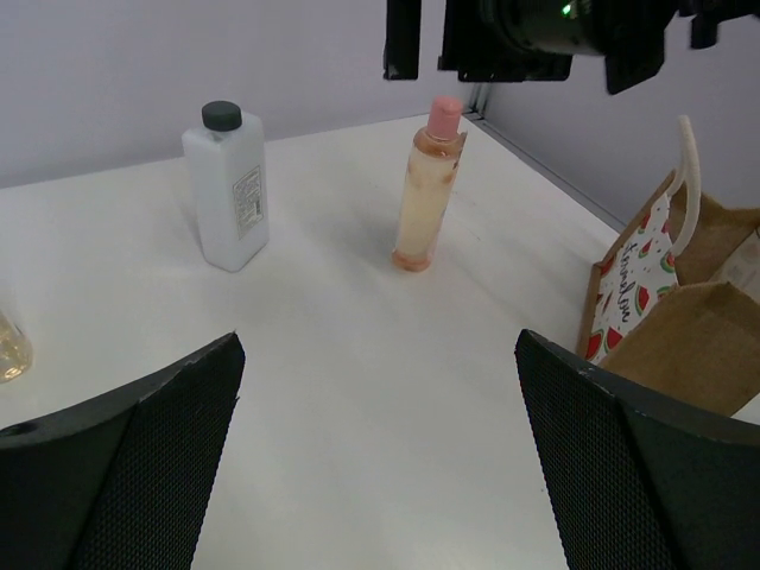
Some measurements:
> What's the approach-axis offset to the bottle @ [222, 151] from the fingertips?
0.285 metres
> How far is the bag @ [673, 331] from where the picture was taken?
0.411 metres
> right of the claw: the bottle @ [222, 151]? Yes or no?
no
